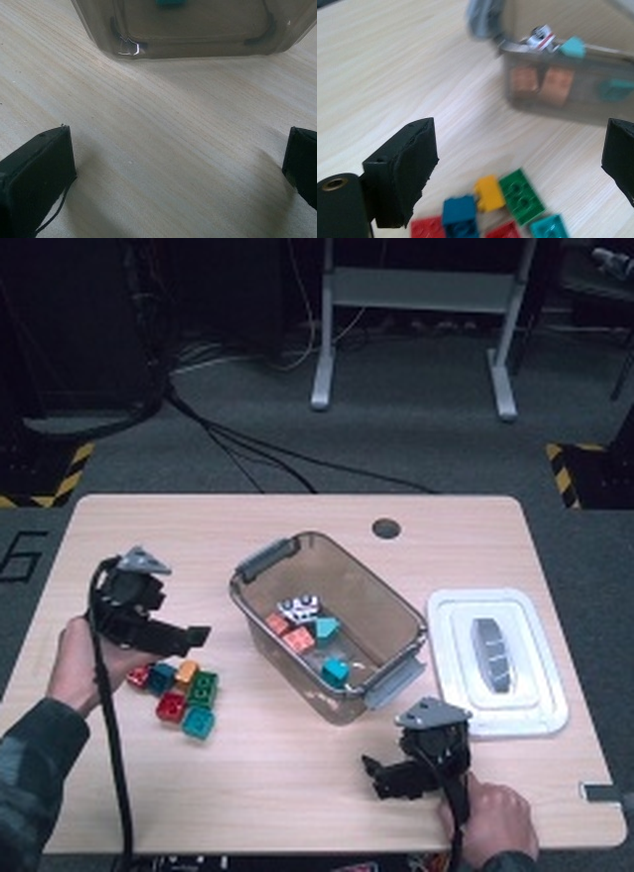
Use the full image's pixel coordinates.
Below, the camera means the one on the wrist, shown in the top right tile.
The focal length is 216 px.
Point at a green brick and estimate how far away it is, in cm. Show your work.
Location: (519, 194)
Edge pixels: (506, 176), (533, 219)
Apparent span = √((533 - 506)² + (219 - 176)²) = 51 px
True span ≈ 4.8 cm
Distance from the camera = focal length × true span / apparent span = 216 × 4.8 / 51 = 20.3 cm
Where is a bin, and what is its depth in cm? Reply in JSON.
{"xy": [598, 93], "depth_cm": 19.2}
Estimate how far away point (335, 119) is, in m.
0.26
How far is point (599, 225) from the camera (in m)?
0.23
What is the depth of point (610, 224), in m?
0.23
